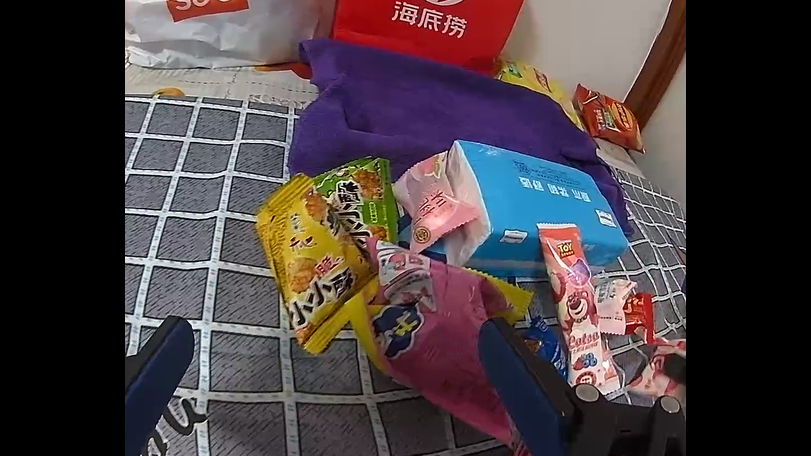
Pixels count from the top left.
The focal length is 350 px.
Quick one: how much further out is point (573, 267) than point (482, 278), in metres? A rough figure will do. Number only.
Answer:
0.05
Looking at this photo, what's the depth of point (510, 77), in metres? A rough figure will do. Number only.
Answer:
0.47
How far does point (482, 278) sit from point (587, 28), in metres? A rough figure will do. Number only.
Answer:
0.64
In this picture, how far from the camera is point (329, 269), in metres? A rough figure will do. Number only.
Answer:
0.17
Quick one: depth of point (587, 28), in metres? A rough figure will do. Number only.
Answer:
0.53
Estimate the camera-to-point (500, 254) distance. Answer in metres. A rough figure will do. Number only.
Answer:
0.22
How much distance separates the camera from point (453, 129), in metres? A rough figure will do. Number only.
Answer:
0.37
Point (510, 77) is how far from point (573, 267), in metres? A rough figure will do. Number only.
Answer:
0.37
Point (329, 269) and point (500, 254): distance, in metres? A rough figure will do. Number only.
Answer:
0.12
